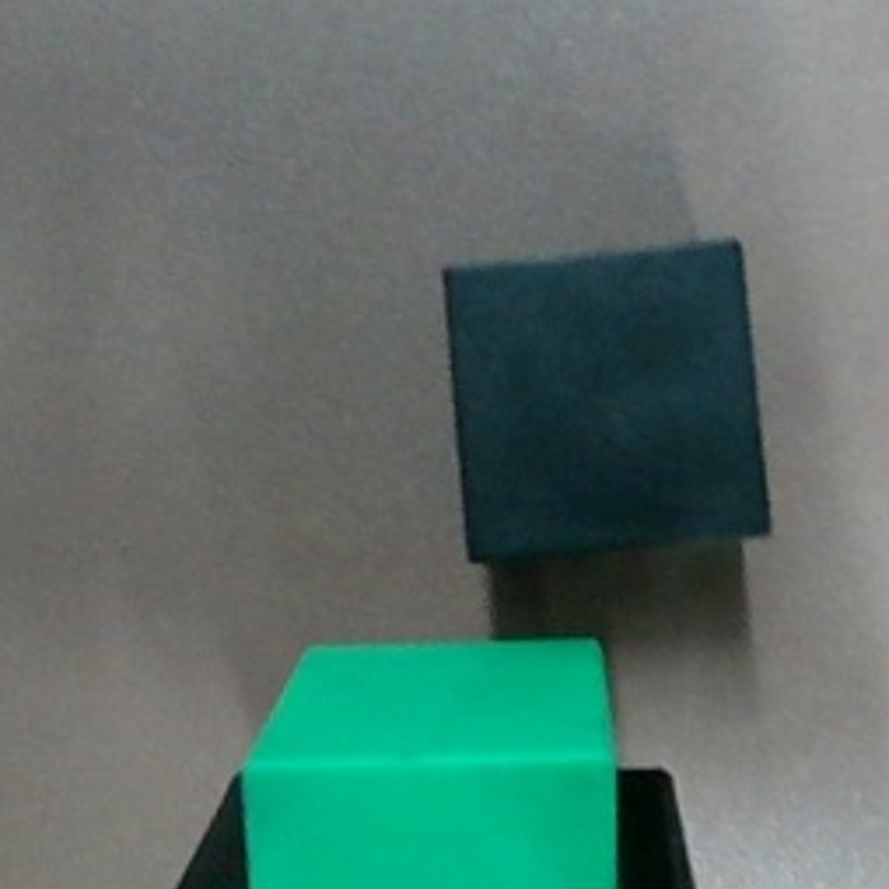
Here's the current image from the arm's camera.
Prompt: the black cube at pixel x=603, y=400, width
I need it in centimetres.
Response: 3.3 cm

Prompt: distance the black cube at pixel x=603, y=400 and the green cube at pixel x=435, y=880
I need it in centimetres.
Response: 5.3 cm

